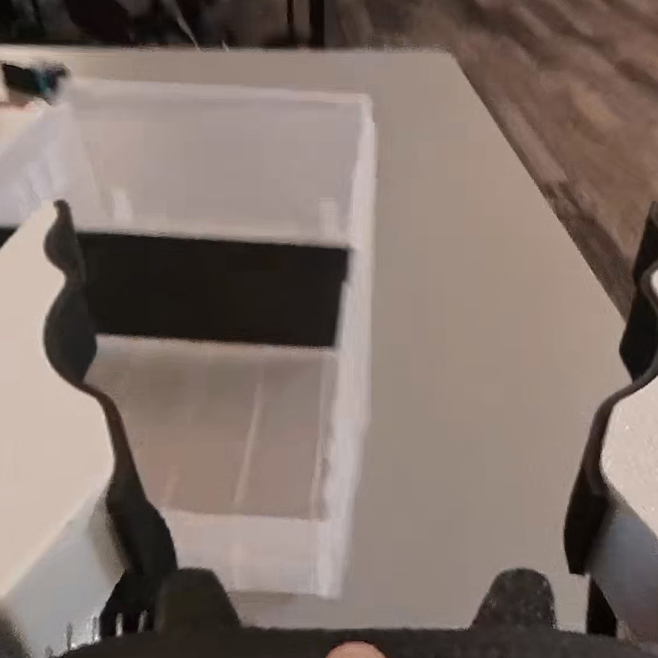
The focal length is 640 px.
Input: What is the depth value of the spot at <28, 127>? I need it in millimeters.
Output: The depth is 381 millimeters.
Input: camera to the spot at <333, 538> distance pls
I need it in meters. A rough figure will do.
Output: It's roughly 0.24 meters from the lens.
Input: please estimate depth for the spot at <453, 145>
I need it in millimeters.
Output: 584 millimeters or so.
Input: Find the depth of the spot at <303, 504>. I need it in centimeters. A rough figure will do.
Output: The spot at <303, 504> sits about 31 centimeters away.
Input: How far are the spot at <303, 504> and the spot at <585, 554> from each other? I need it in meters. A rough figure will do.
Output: Around 0.24 meters, point to point.
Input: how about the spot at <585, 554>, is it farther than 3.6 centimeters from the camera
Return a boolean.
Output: True
